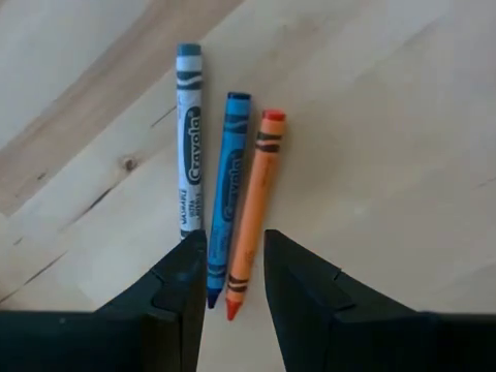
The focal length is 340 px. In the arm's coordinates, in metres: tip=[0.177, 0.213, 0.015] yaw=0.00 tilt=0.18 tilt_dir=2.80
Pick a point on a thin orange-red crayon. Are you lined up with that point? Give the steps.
Thin orange-red crayon: pixel (271, 132)
Going straight down, the gripper lands at: (243, 223)
Gap right in the image: about 0.009 m
Gap up in the image: about 0.035 m
Image right, in the arm's axes = (cos(yaw), sin(yaw)) = (cos(0.00), sin(0.00)) = (1.000, 0.000)
Image up, in the arm's axes = (-sin(yaw), cos(yaw)) = (0.000, 1.000)
Move = gap right * image right + gap up * image up = 0.009 * (1.000, 0.000) + 0.035 * (0.000, 1.000) = (0.009, 0.035) m
Goal = tip + move = (0.177, 0.213) + (0.009, 0.035) = (0.186, 0.248) m
Distance to move = sqrt(0.009^2 + 0.035^2) = 0.036 m
Lined up (within 0.02 m)? 0.036 >= 0.02, so no
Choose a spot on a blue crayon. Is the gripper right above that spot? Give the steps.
Blue crayon: pixel (239, 102)
Going straight down, the gripper lands at: (243, 223)
Gap right in the image: about -0.002 m
Gap up in the image: about 0.045 m
Image right, in the arm's axes = (cos(yaw), sin(yaw)) = (cos(0.00), sin(0.00)) = (1.000, 0.000)
Image up, in the arm's axes = (-sin(yaw), cos(yaw)) = (0.000, 1.000)
Move = gap right * image right + gap up * image up = -0.002 * (1.000, 0.000) + 0.045 * (0.000, 1.000) = (-0.002, 0.045) m
Goal = tip + move = (0.177, 0.213) + (-0.002, 0.045) = (0.175, 0.258) m
Distance to move = sqrt((-0.002)^2 + 0.045^2) = 0.045 m
Lined up (within 0.02 m)? 0.045 >= 0.02, so no
